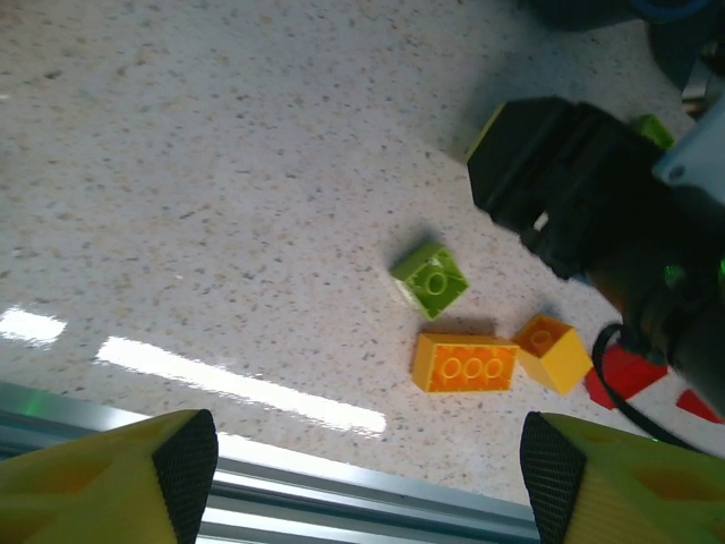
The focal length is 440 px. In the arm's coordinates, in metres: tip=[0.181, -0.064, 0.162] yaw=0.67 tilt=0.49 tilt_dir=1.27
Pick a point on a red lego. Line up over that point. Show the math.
Red lego: pixel (630, 373)
Going straight down, the gripper lands at: (252, 282)
Error right in the picture ≈ 0.270 m
Error up in the picture ≈ -0.089 m
Picture right, in the arm's axes = (cos(yaw), sin(yaw)) = (cos(0.67), sin(0.67)) = (0.784, 0.621)
Picture up, in the arm's axes = (-sin(yaw), cos(yaw)) = (-0.621, 0.784)
Move = error right * picture right + error up * picture up = 0.270 * (0.784, 0.621) + (-0.089) * (-0.621, 0.784) = (0.267, 0.098) m
Goal = tip + move = (0.181, -0.064) + (0.267, 0.098) = (0.448, 0.034) m
Distance to move = sqrt(0.267^2 + 0.098^2) = 0.284 m
Lined up before moving (within 0.02 m)? 0.284 >= 0.02, so no
